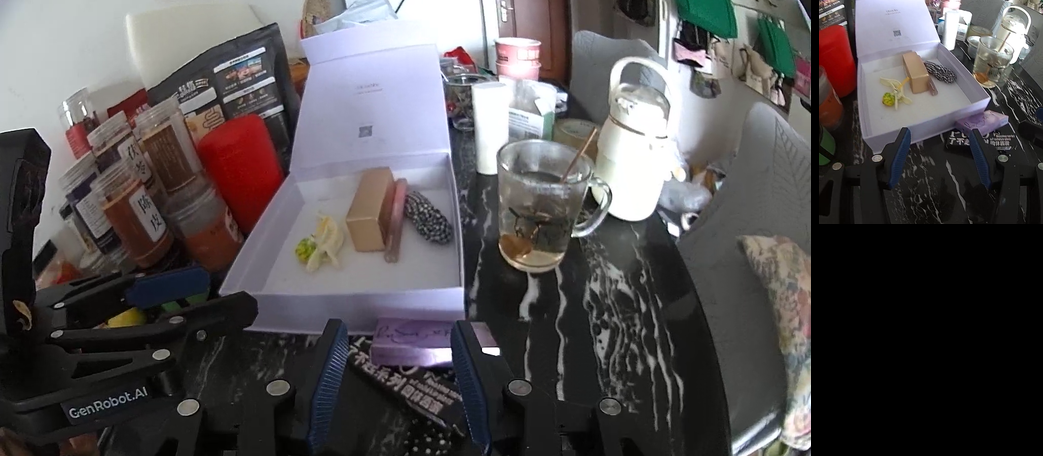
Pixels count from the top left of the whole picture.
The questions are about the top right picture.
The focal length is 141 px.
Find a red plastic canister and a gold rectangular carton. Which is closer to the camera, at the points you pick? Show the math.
Red plastic canister: at (832, 60), depth: about 20.9 cm
Gold rectangular carton: at (916, 74), depth: about 28.0 cm
Comparison: 20.9 < 28.0
Answer: red plastic canister
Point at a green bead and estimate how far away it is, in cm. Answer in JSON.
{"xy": [888, 99], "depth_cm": 26.0}
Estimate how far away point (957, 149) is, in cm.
23.1
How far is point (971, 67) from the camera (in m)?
0.402
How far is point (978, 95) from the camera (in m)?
0.272
